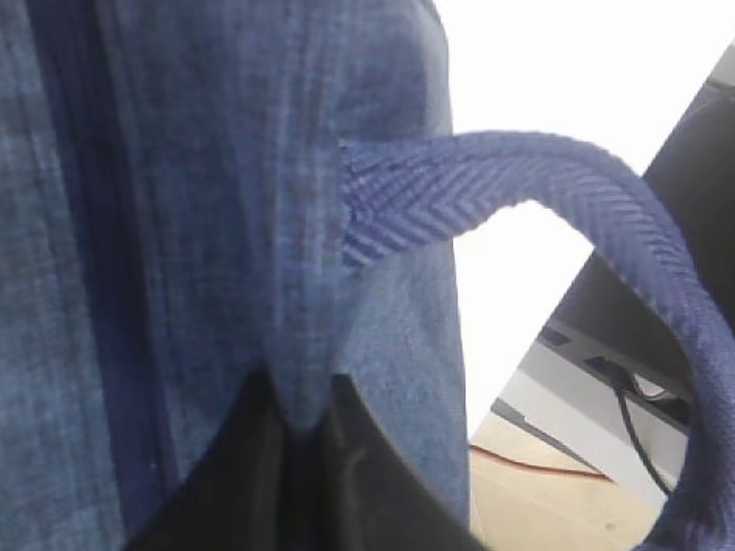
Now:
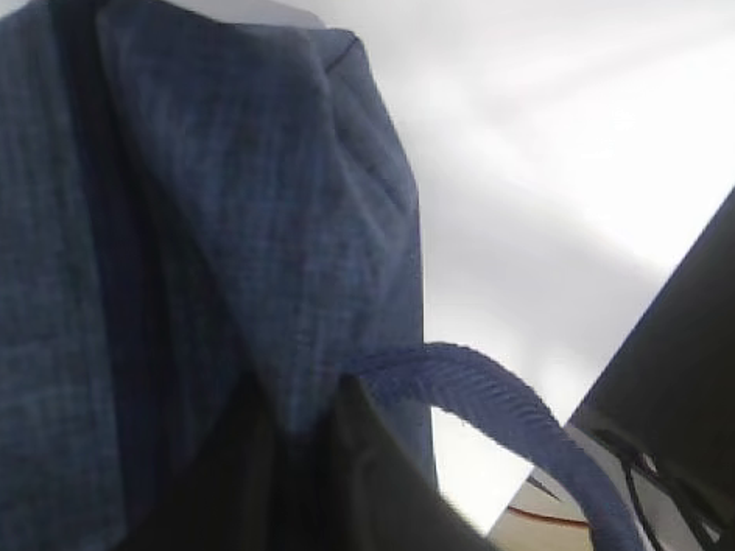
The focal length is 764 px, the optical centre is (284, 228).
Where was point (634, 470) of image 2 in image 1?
[627, 397]
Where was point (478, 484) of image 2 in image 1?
[476, 362]
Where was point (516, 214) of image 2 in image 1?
[512, 79]
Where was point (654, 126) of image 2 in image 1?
out of view
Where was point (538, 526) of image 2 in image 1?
[532, 478]
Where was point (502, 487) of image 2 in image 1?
[500, 365]
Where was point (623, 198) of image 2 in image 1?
[621, 61]
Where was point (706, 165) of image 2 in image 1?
[704, 26]
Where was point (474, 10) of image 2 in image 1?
out of view
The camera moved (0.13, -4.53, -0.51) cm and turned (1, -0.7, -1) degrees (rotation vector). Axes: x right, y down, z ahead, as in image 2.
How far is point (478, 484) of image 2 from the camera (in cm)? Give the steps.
In image 1: (476, 362)
Lens distortion: small
Without the rotation = (476, 362) rotated by (-1, 0.7, 1) degrees = (484, 380)
Disparity in y = 380 - 484 = -104 px
Pixels from centre = 380 - 228 = 152 px
Depth = (focal length × move down - pixels from centre × move ahead) / disparity = (764 × (-4.53) - 152 × (-0.51)) / (-104) = (-3460.92 - (-77.52)) / (-104) = -3383.4 / (-104) = 32.5 cm
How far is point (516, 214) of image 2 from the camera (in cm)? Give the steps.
In image 1: (512, 79)
Lens distortion: small
Without the rotation = (512, 79) rotated by (-1, 0.7, 1) degrees = (524, 96)
Disparity in y = 96 - 214 = -118 px
Pixels from centre = 96 - 228 = -132 px
Depth = (focal length × move down - pixels from centre × move ahead) / disparity = (764 × (-4.53) - (-132) × (-0.51)) / (-118) = (-3460.92 - 67.32) / (-118) = -3528.24 / (-118) = 29.9 cm
